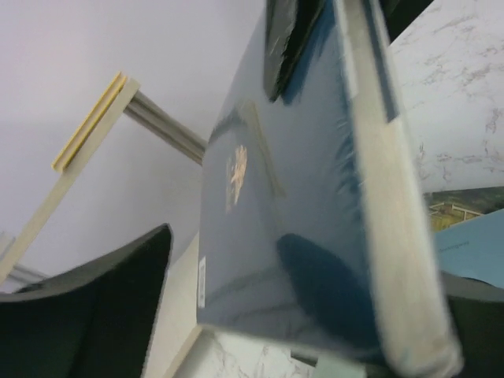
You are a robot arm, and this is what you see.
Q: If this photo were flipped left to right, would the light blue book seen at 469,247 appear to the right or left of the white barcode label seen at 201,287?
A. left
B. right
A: A
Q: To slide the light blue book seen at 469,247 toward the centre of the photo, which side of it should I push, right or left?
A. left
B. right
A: B
